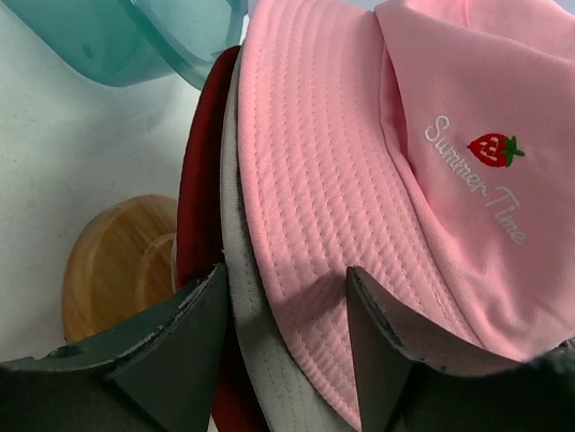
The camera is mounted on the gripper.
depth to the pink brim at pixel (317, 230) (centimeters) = 15
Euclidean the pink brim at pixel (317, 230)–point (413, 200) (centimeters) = 4
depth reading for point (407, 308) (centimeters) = 10
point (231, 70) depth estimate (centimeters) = 17
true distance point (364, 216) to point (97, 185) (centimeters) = 20
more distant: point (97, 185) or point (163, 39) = point (97, 185)
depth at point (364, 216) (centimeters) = 15
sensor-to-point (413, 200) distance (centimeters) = 16
